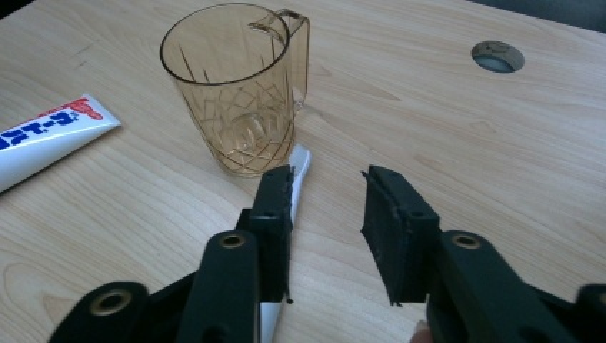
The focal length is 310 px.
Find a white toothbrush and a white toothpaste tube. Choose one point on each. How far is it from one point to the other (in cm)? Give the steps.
White toothbrush: at (300, 160), depth ≈ 24.1 cm
White toothpaste tube: at (50, 136), depth ≈ 25.1 cm
Offset in the image plane ≈ 20.5 cm
Depth offset = 25.1 − 24.1 = 1.0 cm
Distance = √(offset in the image plane² + depth offset²) = √(20.5² + 1.0²) = 20.5 cm
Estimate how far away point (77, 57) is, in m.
0.344
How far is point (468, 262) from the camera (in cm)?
6.3
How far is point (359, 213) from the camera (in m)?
0.228
